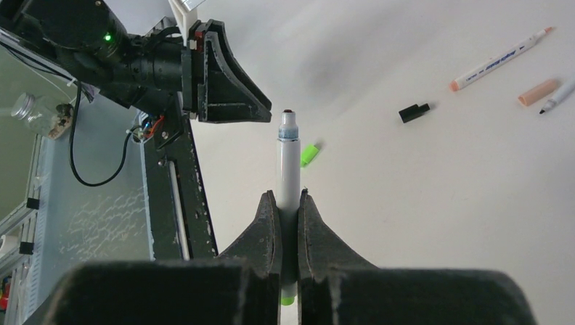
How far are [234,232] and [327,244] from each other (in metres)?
0.380

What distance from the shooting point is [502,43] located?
1.144 feet

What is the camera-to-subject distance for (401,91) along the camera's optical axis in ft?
1.290

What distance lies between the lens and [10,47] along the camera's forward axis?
73.9 cm

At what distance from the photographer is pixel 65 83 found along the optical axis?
873 mm

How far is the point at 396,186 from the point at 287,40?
32.5 centimetres

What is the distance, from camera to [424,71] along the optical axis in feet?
1.268

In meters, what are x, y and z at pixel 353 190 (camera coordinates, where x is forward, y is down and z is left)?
(0.378, 0.034, -0.081)

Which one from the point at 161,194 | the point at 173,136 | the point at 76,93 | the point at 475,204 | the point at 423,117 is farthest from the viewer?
the point at 76,93

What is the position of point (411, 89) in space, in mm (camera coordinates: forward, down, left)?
(387, -91, -155)

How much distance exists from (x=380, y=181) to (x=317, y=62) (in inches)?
8.83

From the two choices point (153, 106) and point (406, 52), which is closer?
point (406, 52)

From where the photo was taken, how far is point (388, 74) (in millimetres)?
411

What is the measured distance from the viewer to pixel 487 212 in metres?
0.298

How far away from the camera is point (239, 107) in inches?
14.75

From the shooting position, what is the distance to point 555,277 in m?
0.256

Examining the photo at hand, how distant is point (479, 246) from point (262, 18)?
20.64 inches

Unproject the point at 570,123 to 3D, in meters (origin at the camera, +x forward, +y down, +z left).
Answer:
(0.289, -0.037, -0.269)

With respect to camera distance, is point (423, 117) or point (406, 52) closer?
point (423, 117)

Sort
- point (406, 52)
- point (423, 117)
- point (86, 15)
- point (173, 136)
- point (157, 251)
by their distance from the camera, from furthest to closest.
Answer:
point (173, 136)
point (157, 251)
point (406, 52)
point (423, 117)
point (86, 15)

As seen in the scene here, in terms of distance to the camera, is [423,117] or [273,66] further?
[273,66]

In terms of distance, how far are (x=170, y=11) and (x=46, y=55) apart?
55.6 centimetres

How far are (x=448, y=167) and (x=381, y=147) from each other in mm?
79
